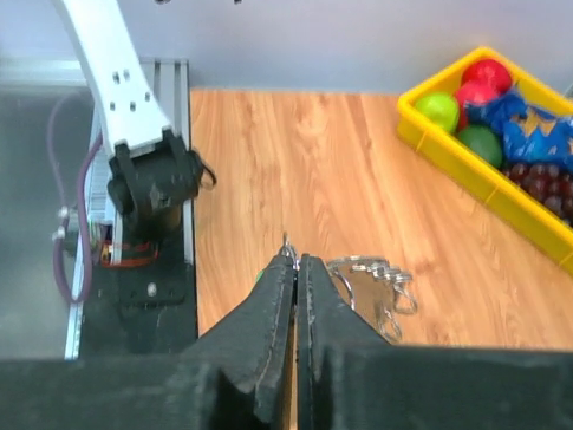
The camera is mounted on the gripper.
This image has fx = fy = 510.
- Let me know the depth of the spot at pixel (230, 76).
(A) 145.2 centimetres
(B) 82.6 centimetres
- (B) 82.6 centimetres
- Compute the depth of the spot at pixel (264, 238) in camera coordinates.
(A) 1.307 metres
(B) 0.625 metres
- (B) 0.625 metres
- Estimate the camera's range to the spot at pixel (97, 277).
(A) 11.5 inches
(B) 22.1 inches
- (B) 22.1 inches
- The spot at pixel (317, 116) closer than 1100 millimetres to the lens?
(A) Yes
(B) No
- (A) Yes
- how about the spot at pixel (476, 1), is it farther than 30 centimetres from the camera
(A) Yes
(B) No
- (A) Yes
